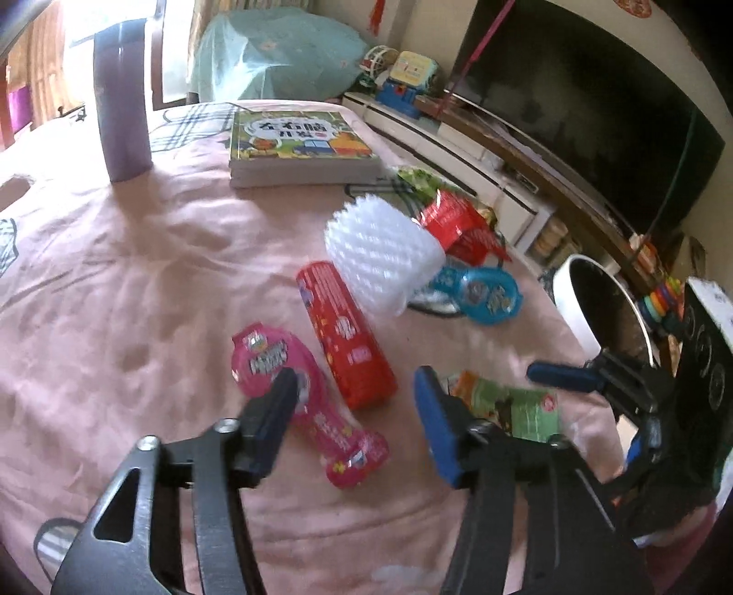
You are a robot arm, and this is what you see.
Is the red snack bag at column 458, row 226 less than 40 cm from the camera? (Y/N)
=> Y
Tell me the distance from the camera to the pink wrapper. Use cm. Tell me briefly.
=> 14.4 cm from the camera.
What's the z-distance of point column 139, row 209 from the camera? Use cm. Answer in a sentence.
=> I'd say 19.8 cm.
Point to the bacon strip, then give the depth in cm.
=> I can't find the bacon strip in this picture.
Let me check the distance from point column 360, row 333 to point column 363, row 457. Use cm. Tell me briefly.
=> ~6.6 cm
